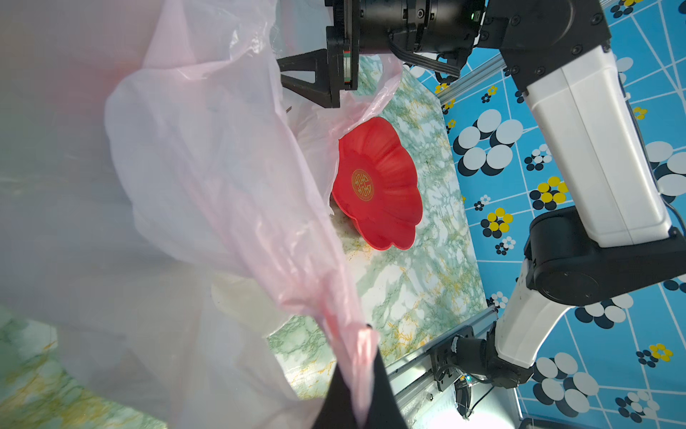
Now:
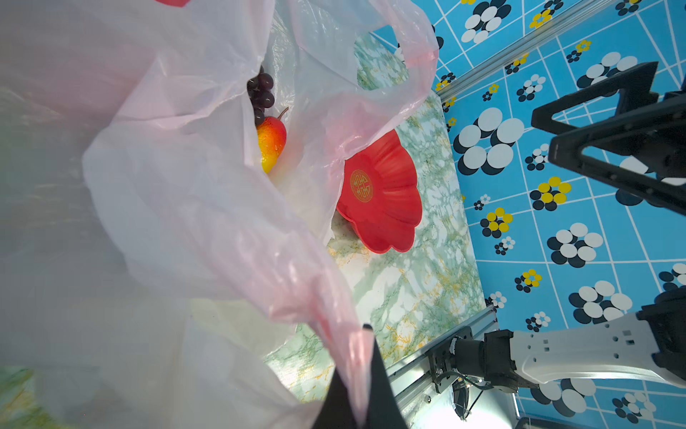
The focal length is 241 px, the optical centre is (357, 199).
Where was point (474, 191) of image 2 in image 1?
[474, 191]
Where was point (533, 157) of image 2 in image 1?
[532, 157]
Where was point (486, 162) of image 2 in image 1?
[485, 163]
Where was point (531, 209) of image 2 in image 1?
[530, 209]
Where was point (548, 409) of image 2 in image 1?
[551, 409]
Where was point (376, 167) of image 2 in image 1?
[377, 167]
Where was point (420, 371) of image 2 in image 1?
[422, 369]
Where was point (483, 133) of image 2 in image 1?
[483, 134]
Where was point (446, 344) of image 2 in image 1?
[447, 342]
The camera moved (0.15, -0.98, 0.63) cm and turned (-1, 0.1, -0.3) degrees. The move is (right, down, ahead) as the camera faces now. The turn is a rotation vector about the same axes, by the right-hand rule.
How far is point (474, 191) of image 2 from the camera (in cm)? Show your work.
In image 1: (474, 191)
Lens distortion: small
With the camera's turn undone = (474, 191) rotated by (1, -0.1, 0.3) degrees = (474, 187)
Disparity in y = 187 − 191 = -4 px, too small to triangulate
Estimated depth ≈ 84.0 cm
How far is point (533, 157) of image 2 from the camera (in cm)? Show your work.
In image 1: (532, 157)
Lens distortion: small
With the camera's turn undone = (532, 157) rotated by (1, -0.1, 0.3) degrees = (532, 154)
Disparity in y = 154 − 157 = -3 px, too small to triangulate
Estimated depth ≈ 73.3 cm
